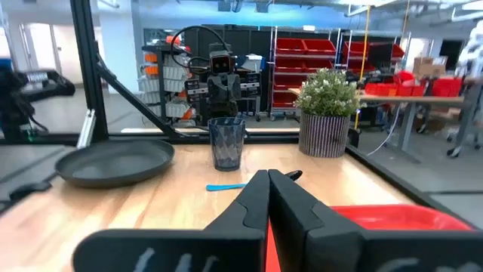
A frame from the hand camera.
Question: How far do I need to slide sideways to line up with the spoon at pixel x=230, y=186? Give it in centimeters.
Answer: 3.6 to the left

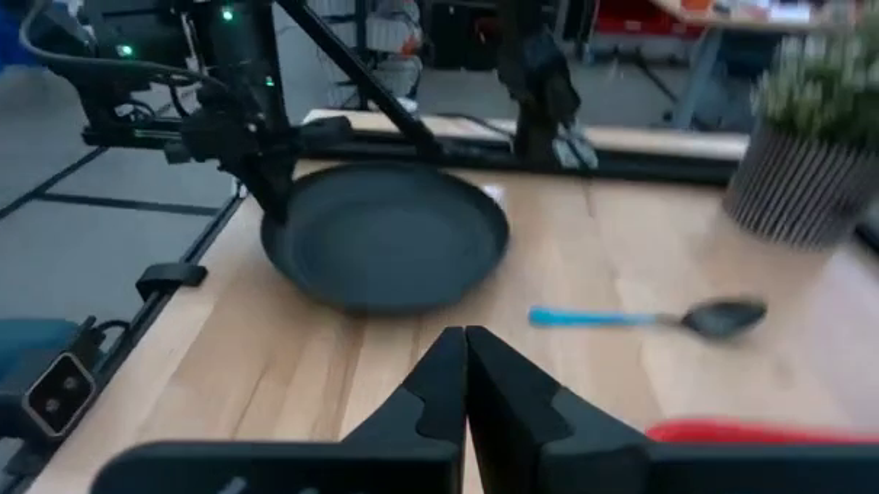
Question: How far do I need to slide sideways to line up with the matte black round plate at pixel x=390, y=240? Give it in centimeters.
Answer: 3.9 to the left

